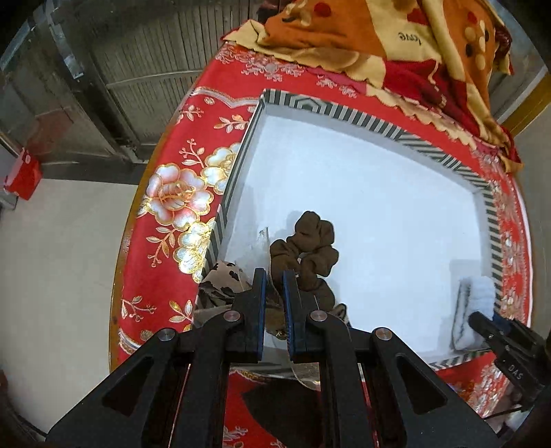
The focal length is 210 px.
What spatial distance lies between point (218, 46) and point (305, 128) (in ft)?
1.738

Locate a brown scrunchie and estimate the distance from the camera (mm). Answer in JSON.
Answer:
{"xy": [311, 246], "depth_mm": 142}

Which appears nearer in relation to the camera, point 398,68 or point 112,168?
point 398,68

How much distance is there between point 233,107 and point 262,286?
0.200 meters

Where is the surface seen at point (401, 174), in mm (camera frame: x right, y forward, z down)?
(141, 198, -56)

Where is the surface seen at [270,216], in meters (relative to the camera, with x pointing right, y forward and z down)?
(-0.002, 0.172, -0.007)

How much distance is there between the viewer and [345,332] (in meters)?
0.066

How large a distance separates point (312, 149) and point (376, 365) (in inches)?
7.35

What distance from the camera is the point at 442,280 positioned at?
16.6 cm

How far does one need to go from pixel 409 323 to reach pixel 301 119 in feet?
0.750

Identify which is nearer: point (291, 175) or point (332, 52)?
point (291, 175)

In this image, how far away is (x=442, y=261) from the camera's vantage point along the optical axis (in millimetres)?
173

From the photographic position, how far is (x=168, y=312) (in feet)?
0.464

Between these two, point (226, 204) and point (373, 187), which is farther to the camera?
point (373, 187)

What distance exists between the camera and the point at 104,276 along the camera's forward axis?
0.879 m

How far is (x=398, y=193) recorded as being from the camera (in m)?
0.190

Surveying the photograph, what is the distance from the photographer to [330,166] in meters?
0.191

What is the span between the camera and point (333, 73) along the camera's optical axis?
246 mm
